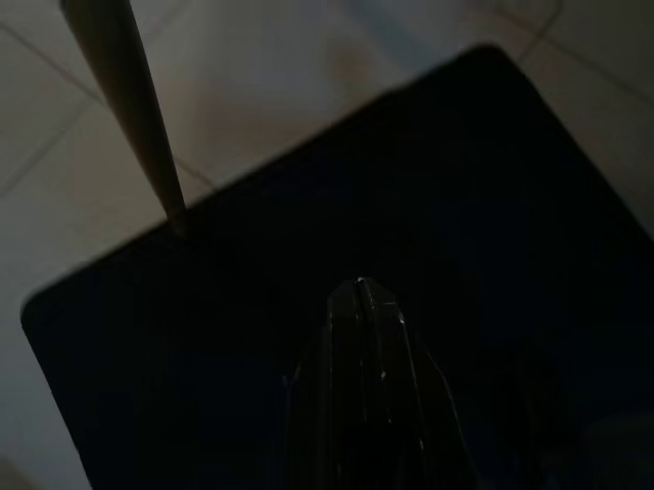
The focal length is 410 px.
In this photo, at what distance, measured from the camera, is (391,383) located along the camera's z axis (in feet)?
0.24

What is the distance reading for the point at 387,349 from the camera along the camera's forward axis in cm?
7.7

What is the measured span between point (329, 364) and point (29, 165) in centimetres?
76.7

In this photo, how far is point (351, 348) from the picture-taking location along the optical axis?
0.08 metres

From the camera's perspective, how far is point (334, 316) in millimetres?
86

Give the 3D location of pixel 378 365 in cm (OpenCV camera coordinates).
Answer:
(1.0, 2.1, 7.5)

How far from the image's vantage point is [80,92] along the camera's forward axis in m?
0.67

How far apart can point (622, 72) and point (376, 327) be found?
40.46 inches

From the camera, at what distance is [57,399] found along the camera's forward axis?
0.60 meters

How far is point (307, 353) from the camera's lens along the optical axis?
8.6 centimetres

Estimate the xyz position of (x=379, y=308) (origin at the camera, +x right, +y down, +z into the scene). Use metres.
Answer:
(0.012, 0.012, 0.084)

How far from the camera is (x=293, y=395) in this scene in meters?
0.08

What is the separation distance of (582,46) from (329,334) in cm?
100.1

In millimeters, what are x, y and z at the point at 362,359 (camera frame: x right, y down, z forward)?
(8, 20, 76)

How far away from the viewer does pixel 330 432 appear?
6.6 centimetres
